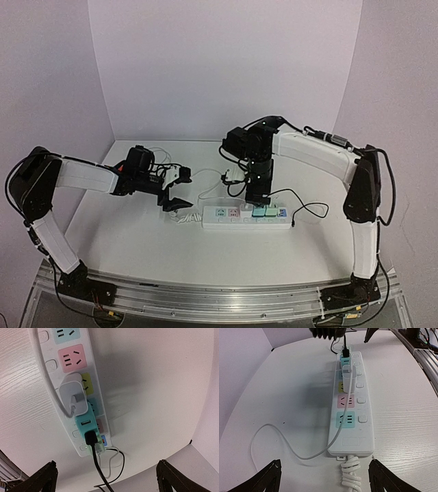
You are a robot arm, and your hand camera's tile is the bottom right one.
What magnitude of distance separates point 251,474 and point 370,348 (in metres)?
0.555

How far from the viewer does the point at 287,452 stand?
23.1 centimetres

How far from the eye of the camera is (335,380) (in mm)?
275

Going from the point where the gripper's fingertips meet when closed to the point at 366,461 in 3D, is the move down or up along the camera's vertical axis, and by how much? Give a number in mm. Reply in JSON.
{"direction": "down", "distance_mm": 43}

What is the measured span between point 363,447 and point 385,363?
275 mm

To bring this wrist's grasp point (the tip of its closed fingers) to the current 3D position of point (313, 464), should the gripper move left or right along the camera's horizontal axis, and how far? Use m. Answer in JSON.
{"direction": "left", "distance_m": 0.023}

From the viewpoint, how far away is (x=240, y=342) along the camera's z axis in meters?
0.414

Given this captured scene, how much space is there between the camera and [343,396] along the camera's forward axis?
242 millimetres

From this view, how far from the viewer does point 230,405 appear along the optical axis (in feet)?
1.292

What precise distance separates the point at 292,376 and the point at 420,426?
39.8 cm

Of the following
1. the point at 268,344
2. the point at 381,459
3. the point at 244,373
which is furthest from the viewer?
the point at 268,344

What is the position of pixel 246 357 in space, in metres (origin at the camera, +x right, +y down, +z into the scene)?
(-0.408, -0.262, 0.471)

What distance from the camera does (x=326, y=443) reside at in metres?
0.224

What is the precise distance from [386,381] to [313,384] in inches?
7.96

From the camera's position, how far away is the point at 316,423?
25.6cm

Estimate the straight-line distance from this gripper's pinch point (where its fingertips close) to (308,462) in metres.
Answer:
0.132

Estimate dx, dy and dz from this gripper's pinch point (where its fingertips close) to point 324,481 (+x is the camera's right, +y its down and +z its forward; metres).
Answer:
(-0.001, 0.080, 0.088)

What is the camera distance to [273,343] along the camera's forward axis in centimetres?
65.4

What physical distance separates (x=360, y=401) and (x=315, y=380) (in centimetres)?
17.1

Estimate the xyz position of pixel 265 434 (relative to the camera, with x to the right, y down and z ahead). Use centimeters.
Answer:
(-15.4, 7.1, 27.1)

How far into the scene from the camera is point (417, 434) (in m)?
0.180

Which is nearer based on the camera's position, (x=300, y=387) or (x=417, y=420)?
(x=417, y=420)

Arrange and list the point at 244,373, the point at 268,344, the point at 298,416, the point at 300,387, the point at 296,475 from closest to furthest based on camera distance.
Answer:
1. the point at 296,475
2. the point at 298,416
3. the point at 300,387
4. the point at 244,373
5. the point at 268,344

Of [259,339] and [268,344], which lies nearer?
[259,339]

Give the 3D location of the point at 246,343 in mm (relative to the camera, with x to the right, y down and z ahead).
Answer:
(-417, -342, 451)

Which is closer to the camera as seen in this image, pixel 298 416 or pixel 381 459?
pixel 381 459

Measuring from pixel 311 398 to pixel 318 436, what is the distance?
0.109 m
